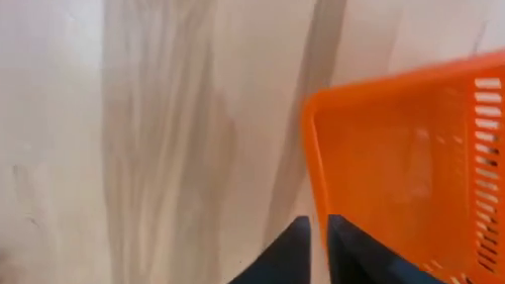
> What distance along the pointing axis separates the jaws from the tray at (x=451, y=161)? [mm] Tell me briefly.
89 mm in the pointing direction.
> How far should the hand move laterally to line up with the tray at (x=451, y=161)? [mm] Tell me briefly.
About 85 mm right, I think.
